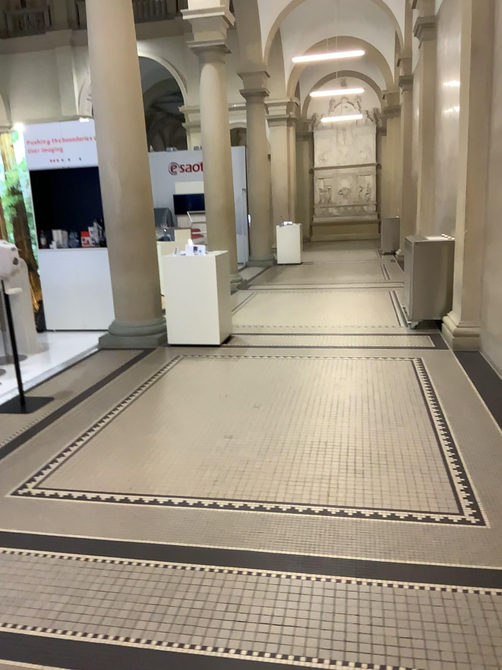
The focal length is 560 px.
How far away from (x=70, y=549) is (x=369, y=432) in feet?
6.47

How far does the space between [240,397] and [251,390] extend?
0.63 feet

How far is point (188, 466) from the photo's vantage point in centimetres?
329

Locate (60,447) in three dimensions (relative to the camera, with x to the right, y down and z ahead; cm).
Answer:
(-123, 78, 362)

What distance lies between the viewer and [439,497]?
2.80 metres

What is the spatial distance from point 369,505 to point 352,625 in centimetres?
83

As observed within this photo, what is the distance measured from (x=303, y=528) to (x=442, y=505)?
70cm

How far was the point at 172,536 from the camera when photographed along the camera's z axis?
102 inches

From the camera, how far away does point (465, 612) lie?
2031 millimetres

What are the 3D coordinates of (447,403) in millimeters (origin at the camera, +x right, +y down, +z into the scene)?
(1436, 548, 4066)

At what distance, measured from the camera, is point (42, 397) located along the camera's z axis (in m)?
4.55

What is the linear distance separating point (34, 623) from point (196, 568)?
0.64 m

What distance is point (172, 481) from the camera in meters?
3.11

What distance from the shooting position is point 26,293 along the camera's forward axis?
4.47 meters

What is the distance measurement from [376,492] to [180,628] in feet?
4.20

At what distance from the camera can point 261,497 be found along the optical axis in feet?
9.50

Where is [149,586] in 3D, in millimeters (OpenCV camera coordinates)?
(-404, 1036, 2240)

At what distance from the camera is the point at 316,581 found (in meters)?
2.23
